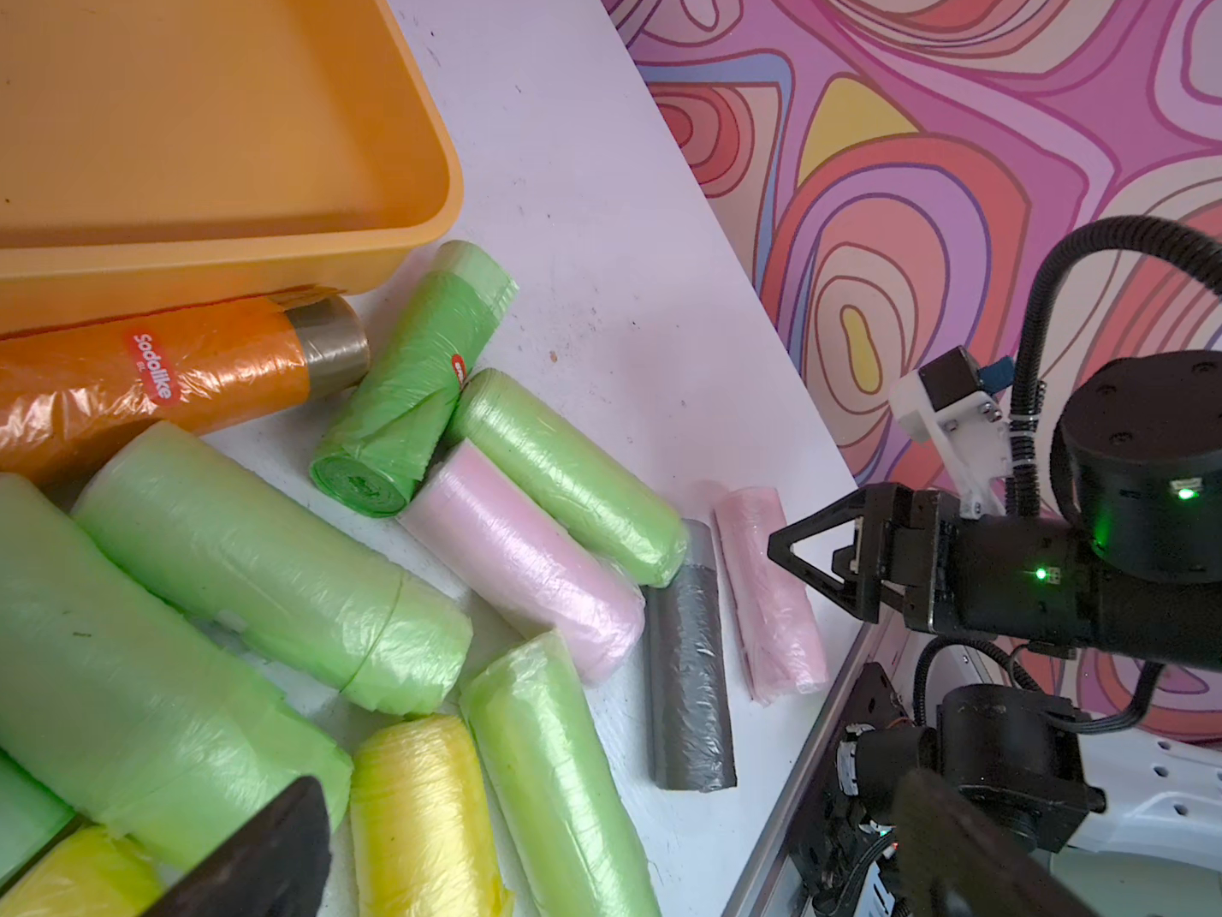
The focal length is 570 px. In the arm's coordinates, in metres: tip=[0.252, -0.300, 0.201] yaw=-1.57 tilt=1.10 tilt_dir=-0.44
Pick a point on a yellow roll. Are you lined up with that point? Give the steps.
Yellow roll: pixel (434, 898)
Where the gripper would land if it went straight down: (301, 807)
Gap right in the picture ≈ 0.039 m
Gap up in the picture ≈ -0.027 m
Picture right, in the arm's axes = (cos(yaw), sin(yaw)) = (cos(-1.57), sin(-1.57)) = (0.001, -1.000)
Picture up, in the arm's axes = (-sin(yaw), cos(yaw)) = (1.000, 0.001)
Move = gap right × picture right + gap up × picture up = 0.039 × (0.001, -1.000) + (-0.027) × (1.000, 0.001) = (-0.027, -0.039) m
New position = tip + move = (0.252, -0.300) + (-0.027, -0.039) = (0.225, -0.339) m
Distance to move = √((-0.027)² + (-0.039)²) = 0.047 m
Lined up (within 0.02 m)? 0.047 ≥ 0.02, so no
